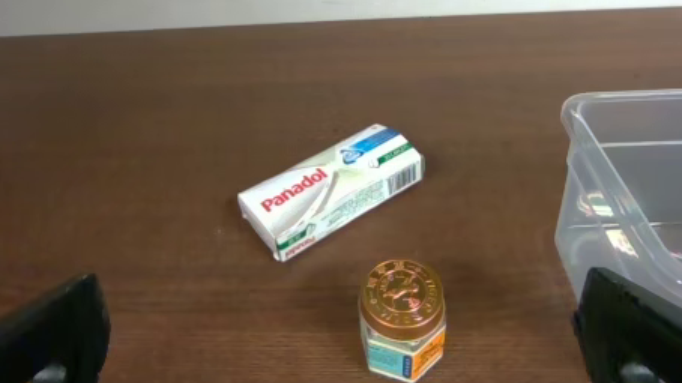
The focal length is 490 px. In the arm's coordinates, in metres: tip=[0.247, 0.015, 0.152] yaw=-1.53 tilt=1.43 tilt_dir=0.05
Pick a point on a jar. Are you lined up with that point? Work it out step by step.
Jar: at (400, 293)
Spot straight below the gripper: below the image
Error right in the image ~ 0.019 m
Error up in the image ~ 0.082 m
Image right, in the arm's axes = (cos(yaw), sin(yaw)) = (cos(-1.53), sin(-1.53)) = (0.041, -0.999)
Image up, in the arm's axes = (-sin(yaw), cos(yaw)) = (0.999, 0.041)
Move = error right * image right + error up * image up = 0.019 * (0.041, -0.999) + 0.082 * (0.999, 0.041) = (0.083, -0.016) m
Target = tip + move = (0.247, 0.015) + (0.083, -0.016) = (0.330, -0.001) m
Distance to move = sqrt(0.083**2 + (-0.016)**2) = 0.085 m
Lined up (within 0.02 m)? 0.085 >= 0.02, so no
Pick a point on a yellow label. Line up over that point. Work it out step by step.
Yellow label: at (430, 353)
Spot straight below the gripper: below the image
Error right in the image ~ 0.033 m
Error up in the image ~ 0.071 m
Image right, in the arm's axes = (cos(yaw), sin(yaw)) = (cos(-1.53), sin(-1.53)) = (0.041, -0.999)
Image up, in the arm's axes = (-sin(yaw), cos(yaw)) = (0.999, 0.041)
Move = error right * image right + error up * image up = 0.033 * (0.041, -0.999) + 0.071 * (0.999, 0.041) = (0.072, -0.030) m
Target = tip + move = (0.247, 0.015) + (0.072, -0.030) = (0.319, -0.015) m
Distance to move = sqrt(0.072**2 + (-0.030)**2) = 0.078 m
Lined up to begin with (within 0.02 m)? 0.078 >= 0.02, so no
